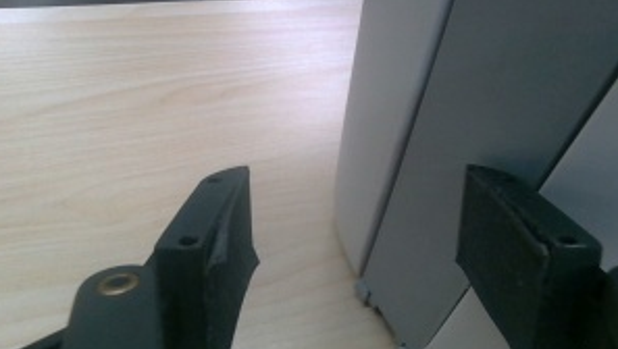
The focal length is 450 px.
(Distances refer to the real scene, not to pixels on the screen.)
distance pixel (413,275) to pixel (98,242) ... 13 cm.
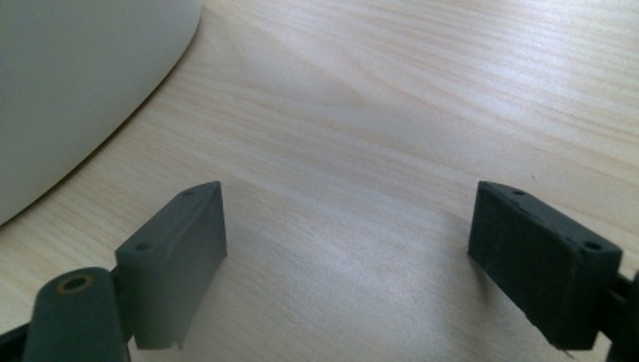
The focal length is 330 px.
distance pixel (154,47) to pixel (597,136) ... 18 cm.
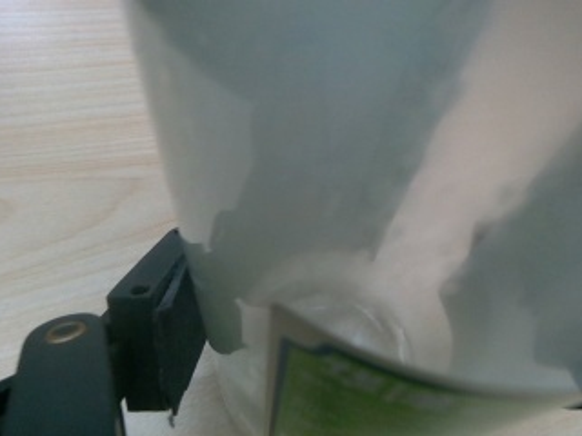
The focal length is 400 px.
distance pixel (33,186) to pixel (170,224) ... 5 cm.
